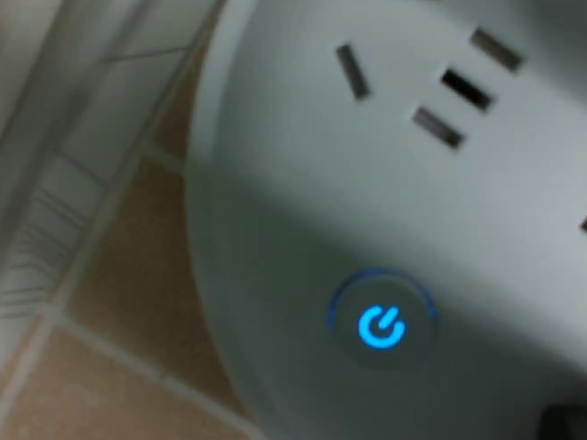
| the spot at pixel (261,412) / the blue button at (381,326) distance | 2.5 cm. |
